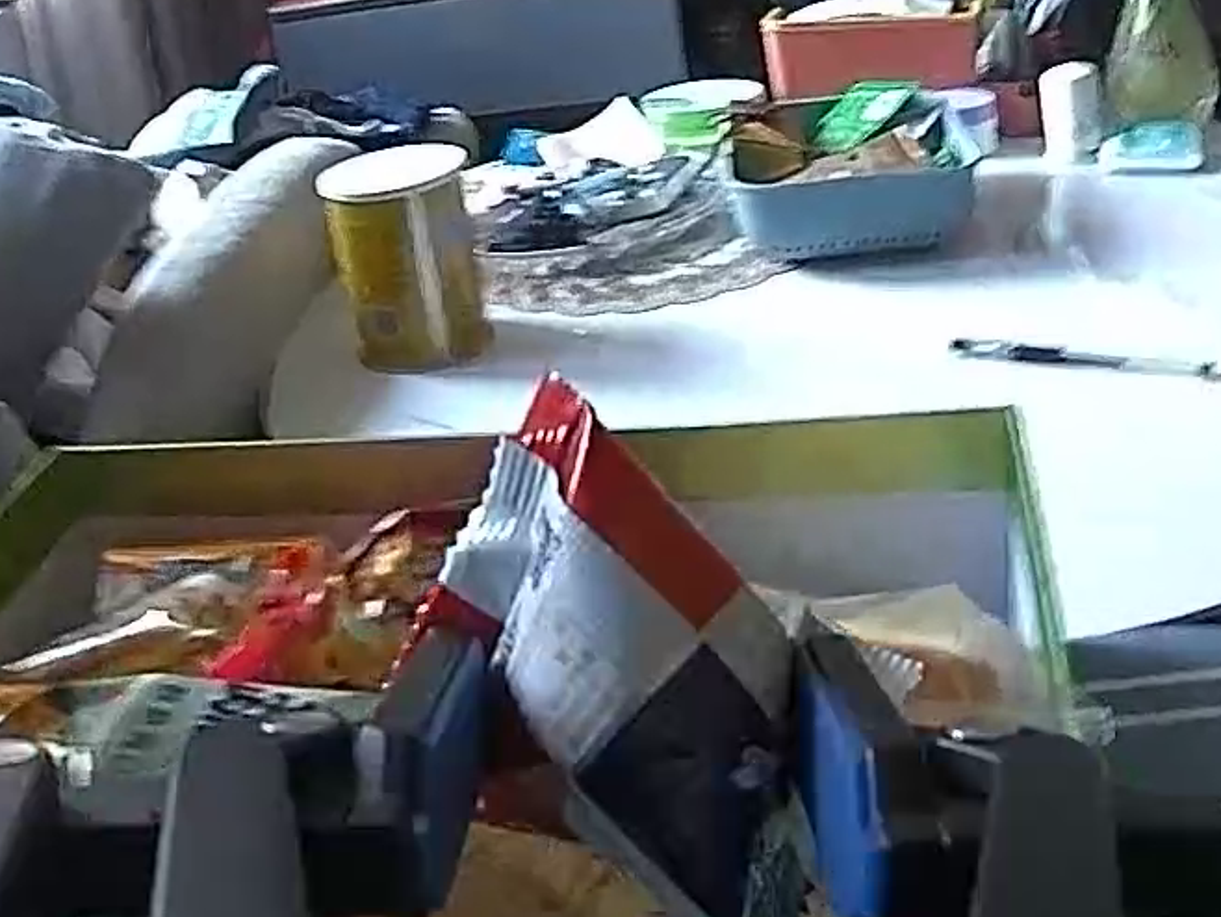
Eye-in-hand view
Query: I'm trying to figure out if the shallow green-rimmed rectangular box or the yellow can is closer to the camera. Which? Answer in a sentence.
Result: Depth-wise, of the shallow green-rimmed rectangular box and the yellow can, the nearer is the shallow green-rimmed rectangular box.
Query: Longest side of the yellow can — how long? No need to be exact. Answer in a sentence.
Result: The actual length of the yellow can is close to 131 mm.
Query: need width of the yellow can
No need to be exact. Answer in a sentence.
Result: Measured across, the yellow can comes to 81 mm.
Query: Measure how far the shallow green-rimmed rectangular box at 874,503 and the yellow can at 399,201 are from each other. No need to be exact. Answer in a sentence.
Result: The distance separating the shallow green-rimmed rectangular box at 874,503 and the yellow can at 399,201 is roughly 484 mm.
